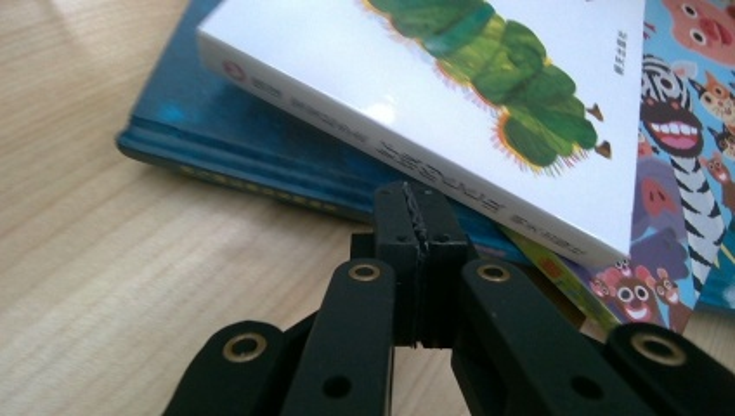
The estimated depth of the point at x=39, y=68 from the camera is 0.126 m.
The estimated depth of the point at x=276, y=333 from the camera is 0.061 m.
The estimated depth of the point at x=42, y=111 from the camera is 0.121 m.
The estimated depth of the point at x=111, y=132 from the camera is 0.124 m.
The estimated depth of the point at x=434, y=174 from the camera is 0.104 m.
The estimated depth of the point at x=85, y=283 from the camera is 0.107 m.
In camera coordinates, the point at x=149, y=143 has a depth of 0.108 m.
